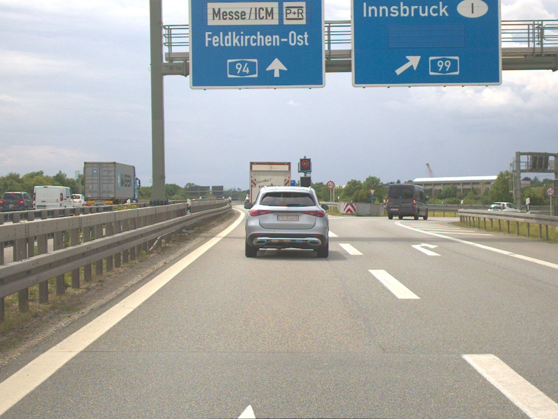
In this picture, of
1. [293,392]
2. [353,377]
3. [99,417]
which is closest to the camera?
[99,417]

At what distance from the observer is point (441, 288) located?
61.8 ft

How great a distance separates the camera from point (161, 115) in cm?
4232

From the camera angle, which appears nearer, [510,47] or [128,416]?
[128,416]

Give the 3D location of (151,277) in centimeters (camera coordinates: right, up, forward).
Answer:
(-229, -121, 2149)

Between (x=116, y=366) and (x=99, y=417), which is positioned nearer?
(x=99, y=417)

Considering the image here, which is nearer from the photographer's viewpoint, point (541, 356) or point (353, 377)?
point (353, 377)

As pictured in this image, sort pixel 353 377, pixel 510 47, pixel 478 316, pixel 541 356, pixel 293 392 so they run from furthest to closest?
pixel 510 47, pixel 478 316, pixel 541 356, pixel 353 377, pixel 293 392

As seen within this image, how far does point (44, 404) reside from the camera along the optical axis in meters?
8.41

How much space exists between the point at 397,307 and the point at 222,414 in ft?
25.7

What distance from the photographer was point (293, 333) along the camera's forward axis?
12699 millimetres

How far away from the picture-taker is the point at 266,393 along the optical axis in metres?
8.84

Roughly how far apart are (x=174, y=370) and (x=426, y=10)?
33686mm

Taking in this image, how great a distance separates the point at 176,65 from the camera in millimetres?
42459

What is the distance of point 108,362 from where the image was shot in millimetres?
10419

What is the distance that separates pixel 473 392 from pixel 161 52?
34.4m

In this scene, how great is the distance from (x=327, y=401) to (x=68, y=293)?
9934 mm

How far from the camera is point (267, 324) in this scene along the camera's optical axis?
13.5 m

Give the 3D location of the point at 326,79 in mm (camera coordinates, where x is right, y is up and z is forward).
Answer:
(1672, 4538, 42071)

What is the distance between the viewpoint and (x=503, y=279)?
20.5m

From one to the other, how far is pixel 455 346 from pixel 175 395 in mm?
3748

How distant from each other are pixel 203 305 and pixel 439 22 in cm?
2815

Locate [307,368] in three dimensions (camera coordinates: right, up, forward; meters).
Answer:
(0.24, -1.33, 10.03)
